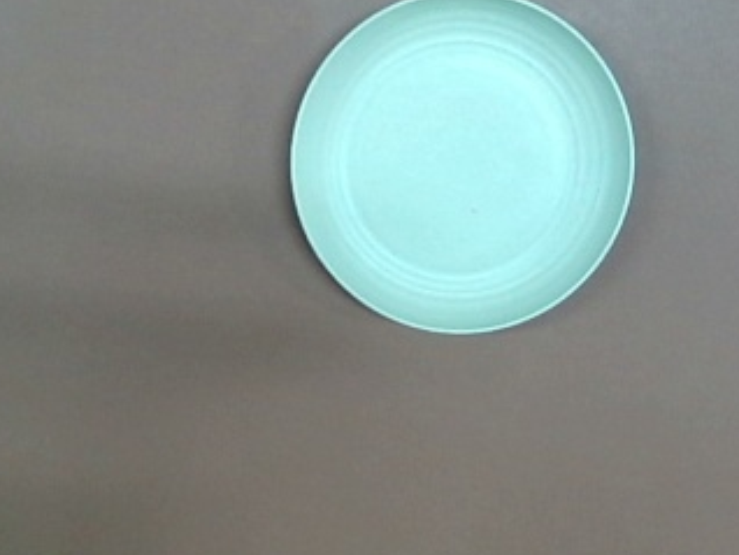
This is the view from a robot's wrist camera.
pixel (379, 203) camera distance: 604 mm.
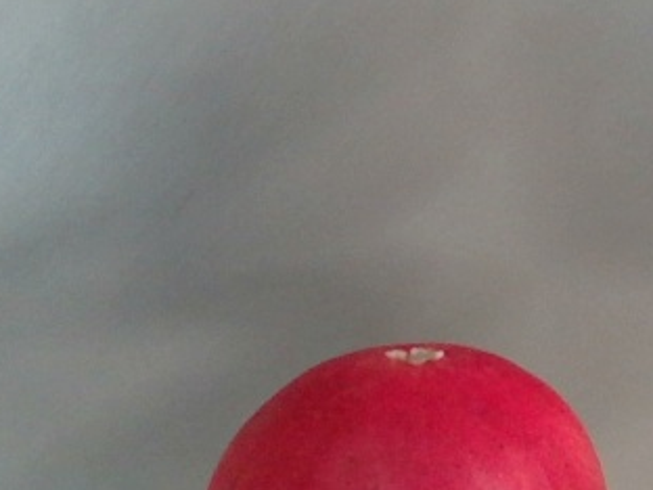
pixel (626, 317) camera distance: 261 mm.
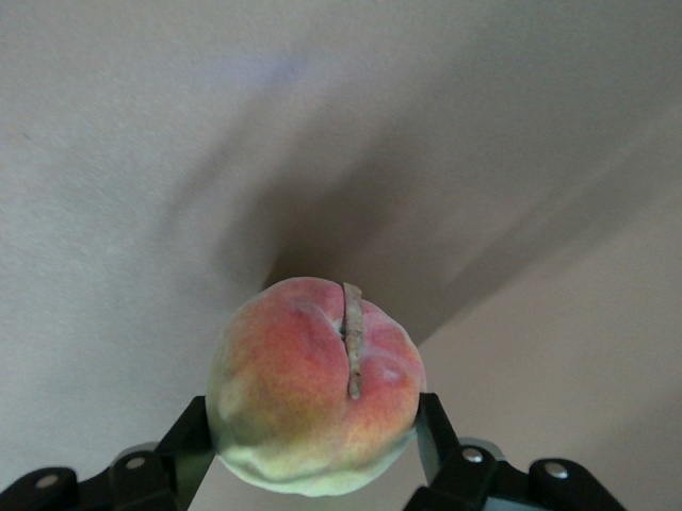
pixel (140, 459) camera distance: 109 mm.
